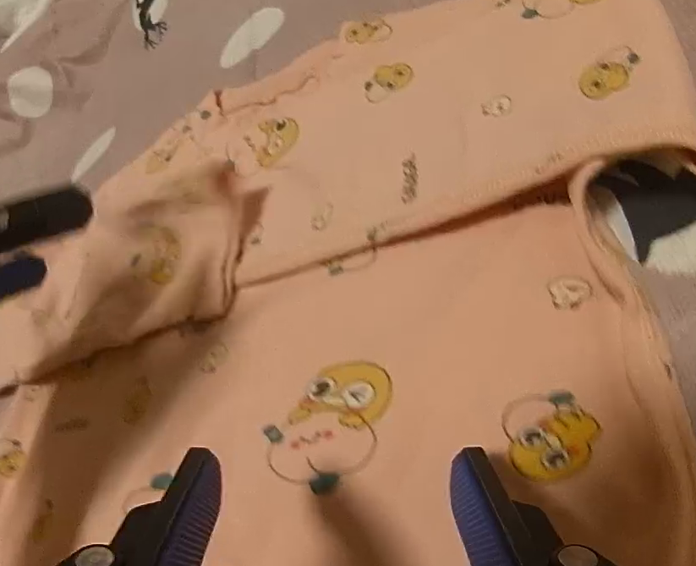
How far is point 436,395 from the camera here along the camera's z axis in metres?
0.142

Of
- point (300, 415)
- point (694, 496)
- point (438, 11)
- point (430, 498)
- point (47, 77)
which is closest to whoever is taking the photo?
point (694, 496)

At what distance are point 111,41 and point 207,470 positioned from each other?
0.552 m

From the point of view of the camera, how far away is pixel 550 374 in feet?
0.415

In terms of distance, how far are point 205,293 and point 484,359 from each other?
0.439ft

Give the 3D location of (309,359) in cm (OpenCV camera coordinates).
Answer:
(-1.3, 2.6, 17.6)

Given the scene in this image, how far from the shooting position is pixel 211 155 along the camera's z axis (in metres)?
0.306

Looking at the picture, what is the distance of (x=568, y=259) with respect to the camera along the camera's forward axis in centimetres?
14.1

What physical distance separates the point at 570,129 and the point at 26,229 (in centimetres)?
18.4

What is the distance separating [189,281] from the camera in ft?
0.772

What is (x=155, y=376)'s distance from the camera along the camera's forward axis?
8.63 inches

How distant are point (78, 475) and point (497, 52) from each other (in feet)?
0.901

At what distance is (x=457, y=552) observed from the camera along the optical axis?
0.378ft

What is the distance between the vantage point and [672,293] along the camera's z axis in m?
0.125

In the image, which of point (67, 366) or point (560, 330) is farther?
point (67, 366)

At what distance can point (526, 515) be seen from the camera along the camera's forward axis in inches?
3.38

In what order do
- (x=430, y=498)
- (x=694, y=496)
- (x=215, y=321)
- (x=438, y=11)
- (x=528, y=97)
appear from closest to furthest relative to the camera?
(x=694, y=496)
(x=430, y=498)
(x=528, y=97)
(x=215, y=321)
(x=438, y=11)

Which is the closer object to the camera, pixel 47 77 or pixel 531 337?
pixel 531 337

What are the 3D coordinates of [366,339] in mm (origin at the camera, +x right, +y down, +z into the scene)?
(6, 18, 168)

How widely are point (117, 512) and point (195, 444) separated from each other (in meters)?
0.050

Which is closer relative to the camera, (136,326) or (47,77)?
(136,326)

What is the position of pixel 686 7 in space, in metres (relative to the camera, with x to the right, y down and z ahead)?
(0.149, -0.126, 0.173)

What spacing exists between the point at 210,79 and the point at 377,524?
1.208 ft
